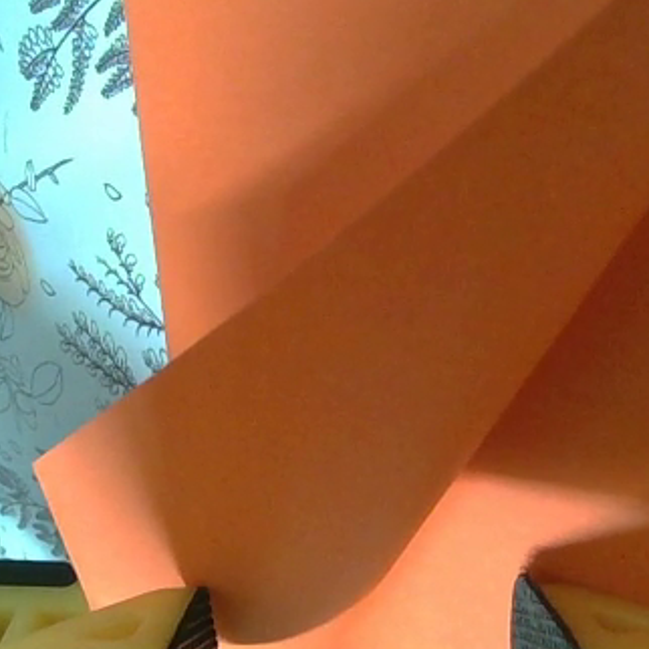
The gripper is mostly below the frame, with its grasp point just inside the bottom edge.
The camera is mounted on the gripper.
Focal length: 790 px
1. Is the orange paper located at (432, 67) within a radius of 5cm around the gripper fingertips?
No
